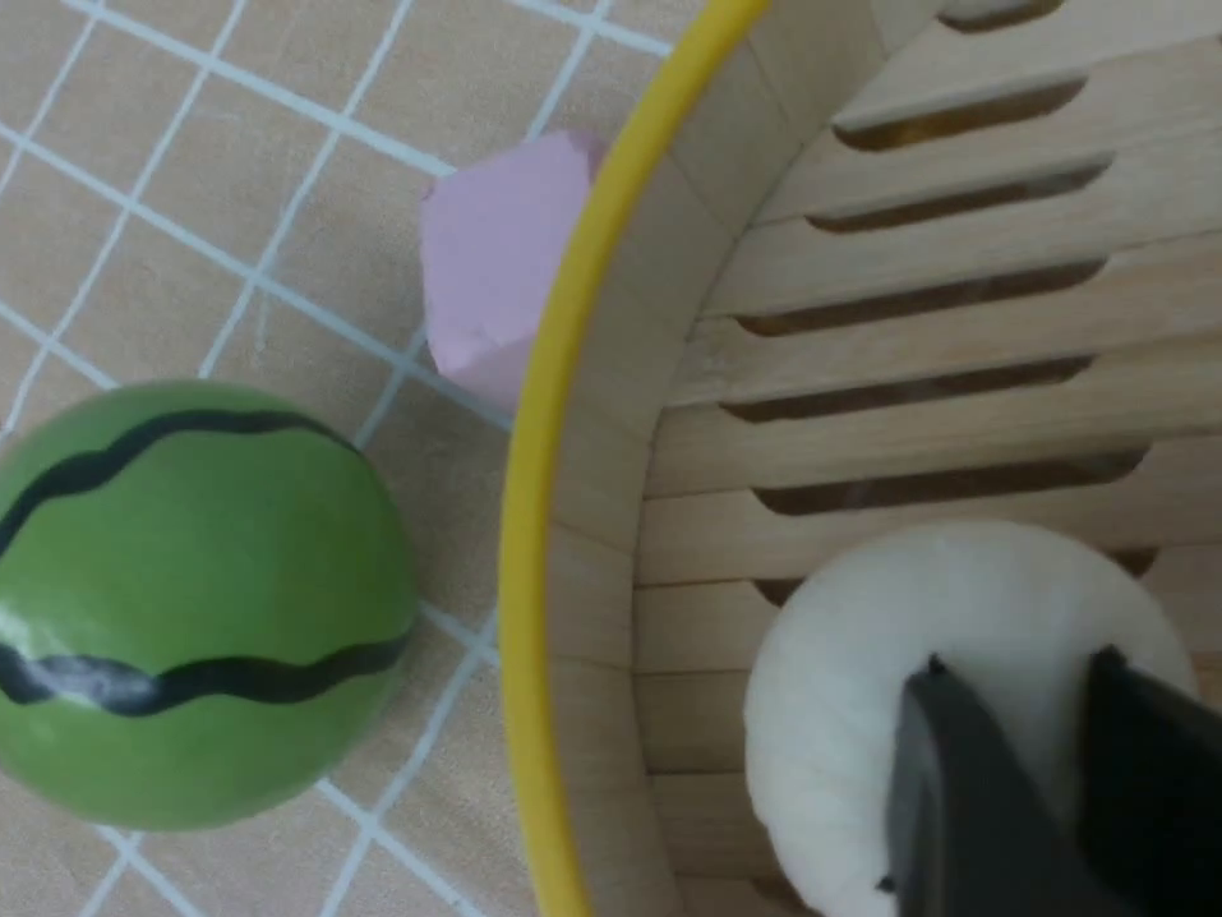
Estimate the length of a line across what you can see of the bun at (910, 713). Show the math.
Actual span ≈ 4.7 cm
Edges: (750, 797), (1147, 590)
Span in the image = √((1147 - 750)² + (797 - 590)²) = 448 px
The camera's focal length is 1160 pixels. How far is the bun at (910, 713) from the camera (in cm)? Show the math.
Distance = focal length × actual span / span in the image = 1160 × 4.7 / 448 = 12.2 cm
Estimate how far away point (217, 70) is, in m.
0.280
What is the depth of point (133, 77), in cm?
29.3
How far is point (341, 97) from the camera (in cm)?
26.1
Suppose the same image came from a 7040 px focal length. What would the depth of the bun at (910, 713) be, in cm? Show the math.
Distance = focal length × actual span / span in the image = 7040 × 4.7 / 448 = 73.9 cm
